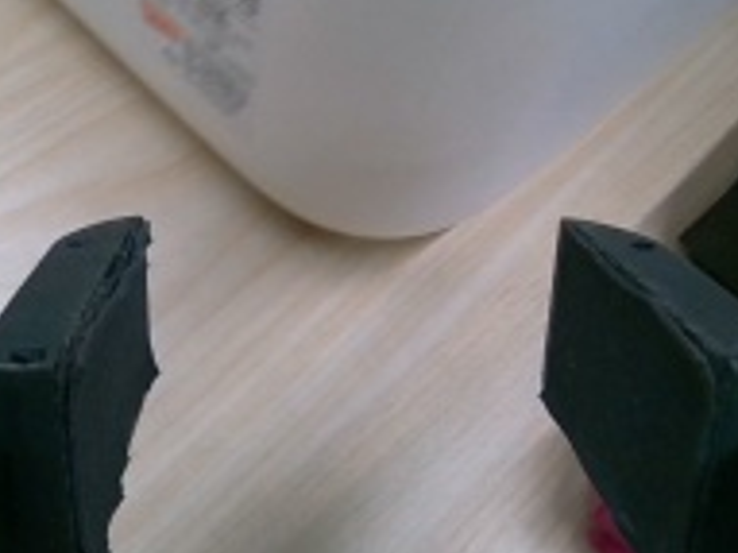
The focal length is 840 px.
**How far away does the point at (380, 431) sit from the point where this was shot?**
15.0 cm from the camera.

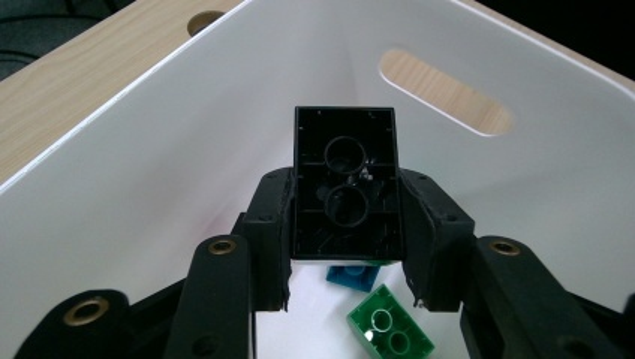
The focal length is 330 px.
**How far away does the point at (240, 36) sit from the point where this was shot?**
14.5 cm from the camera.

